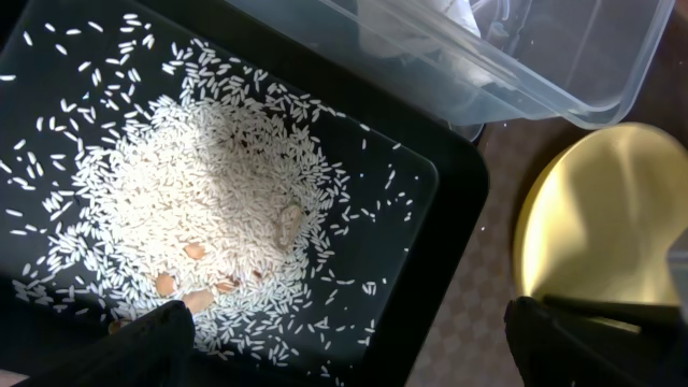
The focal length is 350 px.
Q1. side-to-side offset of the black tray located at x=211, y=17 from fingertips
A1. left 7.0 centimetres

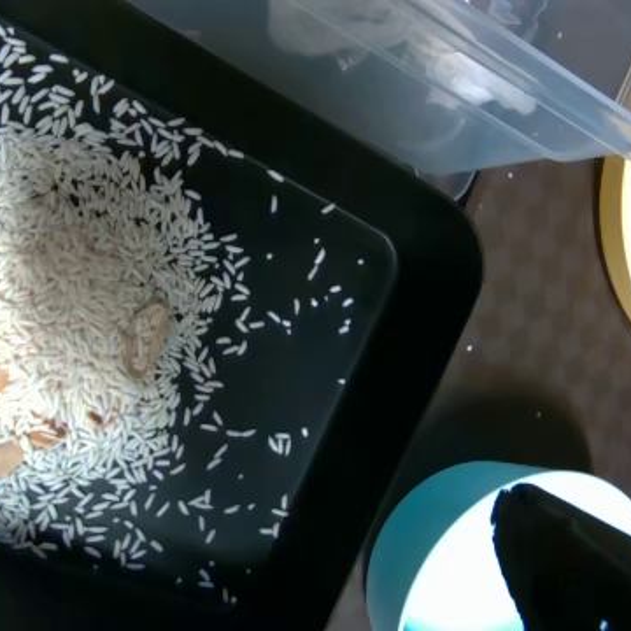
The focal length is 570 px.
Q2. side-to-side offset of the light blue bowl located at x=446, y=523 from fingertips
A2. right 8.2 centimetres

